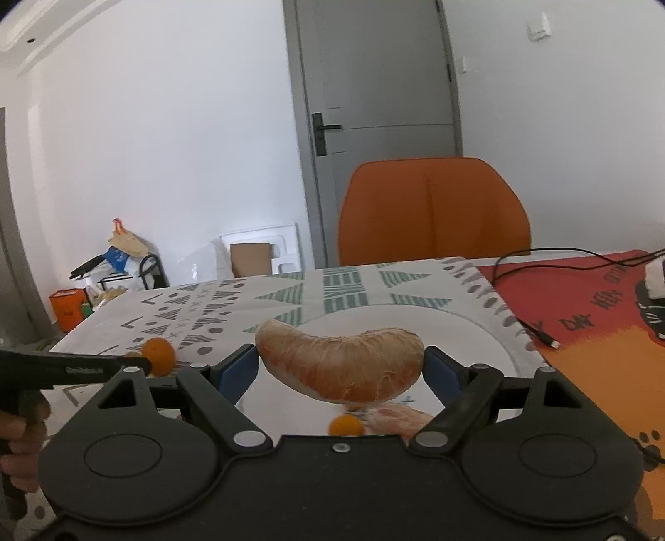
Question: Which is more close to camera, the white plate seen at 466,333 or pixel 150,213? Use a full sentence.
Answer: Out of the white plate seen at 466,333 and pixel 150,213, closest to the camera is the white plate seen at 466,333.

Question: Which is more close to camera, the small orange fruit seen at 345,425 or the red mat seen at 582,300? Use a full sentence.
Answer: Out of the small orange fruit seen at 345,425 and the red mat seen at 582,300, closest to the camera is the small orange fruit.

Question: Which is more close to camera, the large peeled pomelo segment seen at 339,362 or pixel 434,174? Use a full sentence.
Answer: Out of the large peeled pomelo segment seen at 339,362 and pixel 434,174, closest to the camera is the large peeled pomelo segment seen at 339,362.

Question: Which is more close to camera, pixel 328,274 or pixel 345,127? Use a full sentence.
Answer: Out of pixel 328,274 and pixel 345,127, closest to the camera is pixel 328,274.

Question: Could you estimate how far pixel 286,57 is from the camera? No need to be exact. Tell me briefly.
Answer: From the viewpoint of this photo, pixel 286,57 is 135cm away.

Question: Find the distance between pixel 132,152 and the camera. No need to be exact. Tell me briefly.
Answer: Measured from the camera, pixel 132,152 is 151cm away.

